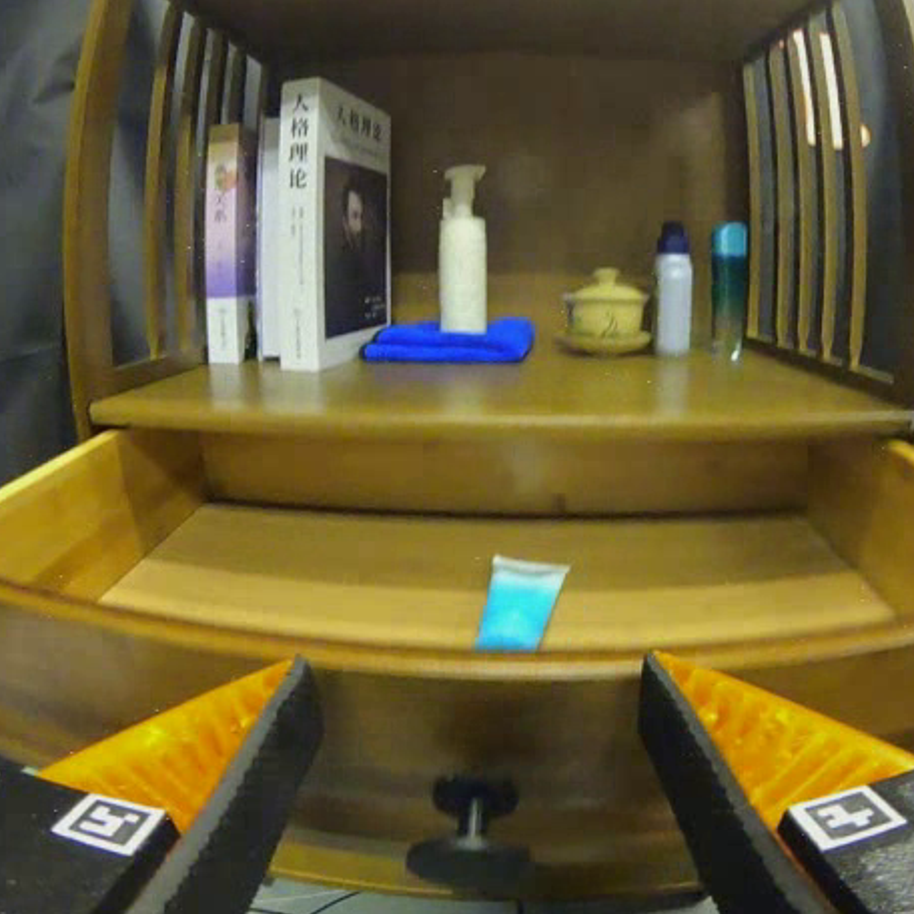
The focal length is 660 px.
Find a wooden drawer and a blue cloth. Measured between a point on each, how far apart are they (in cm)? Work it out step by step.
Wooden drawer: at (111, 588), depth ≈ 34.9 cm
Blue cloth: at (405, 341), depth ≈ 56.8 cm
Offset across the image ≈ 25.4 cm
Depth offset = 56.8 - 34.9 = 21.9 cm
Total distance = √(offset across the image² + depth offset²) = √(25.4² + 21.9²) = 33.5 cm
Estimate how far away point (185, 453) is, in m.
0.452
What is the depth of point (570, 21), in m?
0.529
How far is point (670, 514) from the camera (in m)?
0.475
